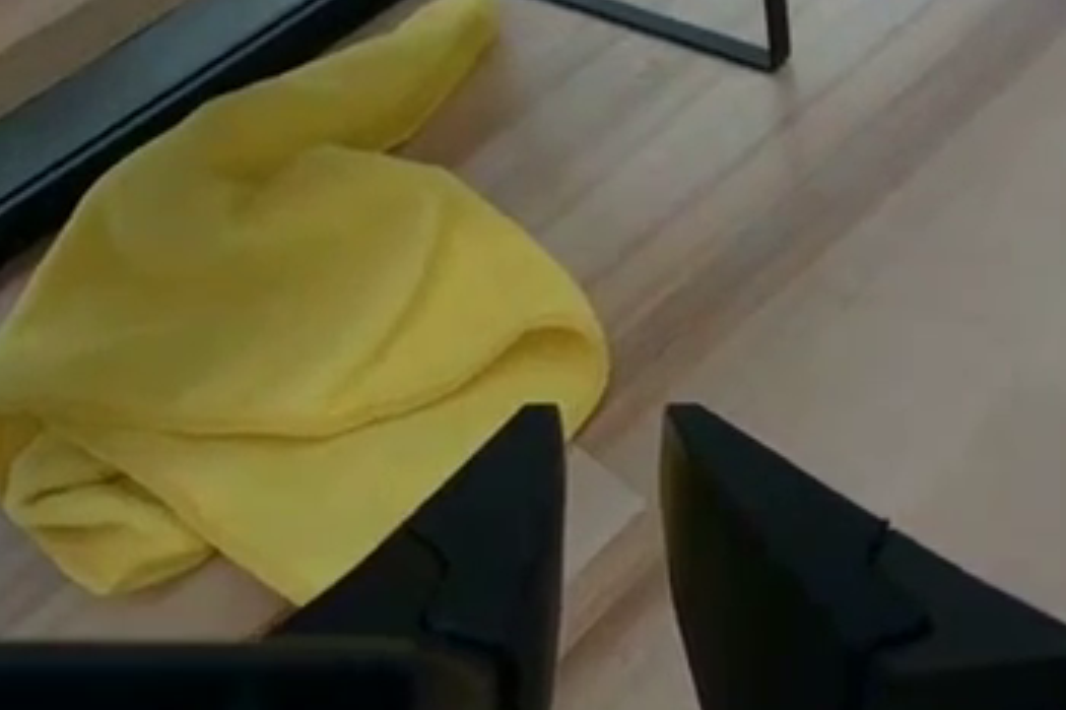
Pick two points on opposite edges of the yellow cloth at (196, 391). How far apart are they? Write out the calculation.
Physical span: about 16.9 cm
Endpoints: (7, 514), (485, 205)
Span in the image = sqrt((485 - 7)^2 + (514 - 205)^2) = 569 px
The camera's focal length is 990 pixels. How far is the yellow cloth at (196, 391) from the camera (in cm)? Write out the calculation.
Depth = focal length * physical span / span in the image = 990 * 16.9 / 569 = 29.4 cm
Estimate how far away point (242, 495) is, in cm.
27.0
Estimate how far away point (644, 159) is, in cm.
34.5
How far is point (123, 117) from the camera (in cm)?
44.2
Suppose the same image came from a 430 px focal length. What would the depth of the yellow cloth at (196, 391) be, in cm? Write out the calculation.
Depth = focal length * physical span / span in the image = 430 * 16.9 / 569 = 12.8 cm
